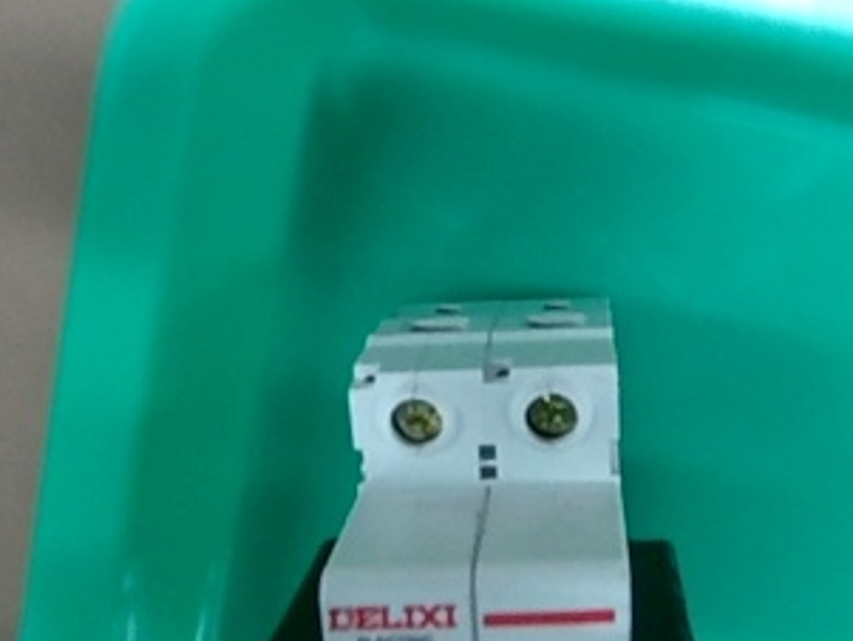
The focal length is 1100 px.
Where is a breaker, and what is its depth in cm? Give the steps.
Pixel: (477, 580)
Edges: (321, 594), (626, 586)
Apparent span = sqrt((626 - 321)^2 + (594 - 586)^2) = 305 px
Physical span ≈ 3.6 cm
Distance from the camera = focal length * physical span / apparent span = 1100 * 3.6 / 305 = 13.0 cm
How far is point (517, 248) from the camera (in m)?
0.188
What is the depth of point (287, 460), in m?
0.195
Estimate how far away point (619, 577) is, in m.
0.127
